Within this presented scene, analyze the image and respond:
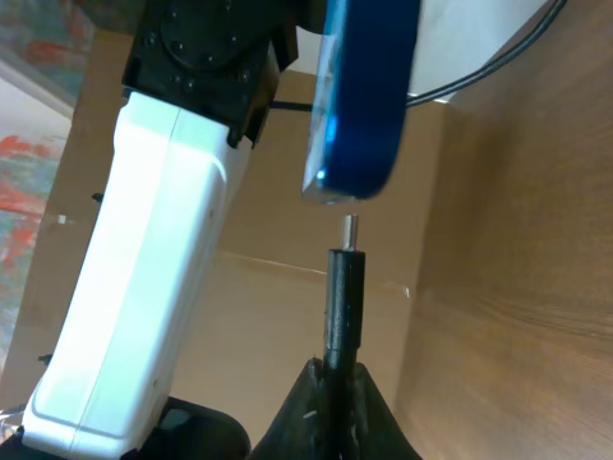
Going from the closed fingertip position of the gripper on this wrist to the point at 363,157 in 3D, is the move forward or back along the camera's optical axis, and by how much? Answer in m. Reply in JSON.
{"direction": "back", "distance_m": 0.052}

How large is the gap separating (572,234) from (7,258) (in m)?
2.550

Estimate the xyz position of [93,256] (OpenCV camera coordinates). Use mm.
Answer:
(-102, 13, 209)

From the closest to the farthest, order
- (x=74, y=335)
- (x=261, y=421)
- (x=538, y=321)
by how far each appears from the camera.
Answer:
(x=74, y=335) < (x=538, y=321) < (x=261, y=421)

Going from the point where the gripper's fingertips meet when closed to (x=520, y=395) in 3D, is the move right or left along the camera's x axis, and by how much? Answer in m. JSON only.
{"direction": "right", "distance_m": 0.214}

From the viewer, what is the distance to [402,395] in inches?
30.85

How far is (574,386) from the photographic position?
0.337 meters

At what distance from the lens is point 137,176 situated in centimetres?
20.1

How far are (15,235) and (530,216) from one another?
2471 mm

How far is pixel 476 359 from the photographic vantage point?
0.521m

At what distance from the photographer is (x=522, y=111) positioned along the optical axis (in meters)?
0.528

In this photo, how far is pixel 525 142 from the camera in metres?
0.508

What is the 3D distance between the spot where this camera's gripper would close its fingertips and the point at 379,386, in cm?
80.0

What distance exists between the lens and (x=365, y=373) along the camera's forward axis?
84mm

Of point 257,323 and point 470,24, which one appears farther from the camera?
point 257,323

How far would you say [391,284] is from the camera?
0.847 m

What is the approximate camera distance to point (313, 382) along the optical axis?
8.1cm

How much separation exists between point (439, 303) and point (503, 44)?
0.436 m

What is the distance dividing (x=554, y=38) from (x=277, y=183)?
1.778ft

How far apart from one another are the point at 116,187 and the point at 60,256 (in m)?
0.732

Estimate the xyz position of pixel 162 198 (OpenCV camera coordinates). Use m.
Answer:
(-0.067, -0.015, 0.202)

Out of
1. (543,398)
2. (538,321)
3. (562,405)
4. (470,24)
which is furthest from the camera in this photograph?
(470,24)

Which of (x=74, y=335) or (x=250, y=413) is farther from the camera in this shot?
(x=250, y=413)

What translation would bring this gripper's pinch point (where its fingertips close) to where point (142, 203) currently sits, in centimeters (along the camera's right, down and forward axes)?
(-8.5, -4.7, 10.8)

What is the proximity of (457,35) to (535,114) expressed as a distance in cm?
23.0

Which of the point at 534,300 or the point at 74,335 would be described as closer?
the point at 74,335

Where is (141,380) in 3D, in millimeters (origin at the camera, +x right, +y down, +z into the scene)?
(-82, 75, 214)
